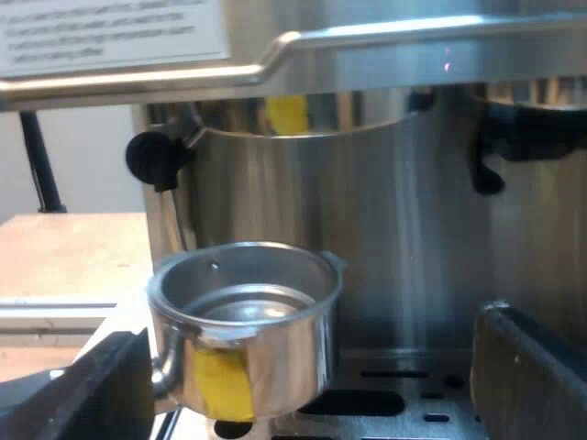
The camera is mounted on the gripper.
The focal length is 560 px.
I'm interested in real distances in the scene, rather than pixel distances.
I'm wondering how far the spot at pixel x=19, y=366 is from the spot at pixel x=183, y=276. Roughly is fine. Don't use digits. -> Three hundred nine millimetres.
I'm wondering how far the spot at pixel x=392, y=244 is from the spot at pixel x=232, y=60. Roughly is fine. Don't use digits. -> One hundred sixty-eight millimetres.
I'm wondering how far the spot at pixel x=186, y=215 is from the spot at pixel x=130, y=94. Roughly is fine. Don't use digits. -> One hundred forty-three millimetres.
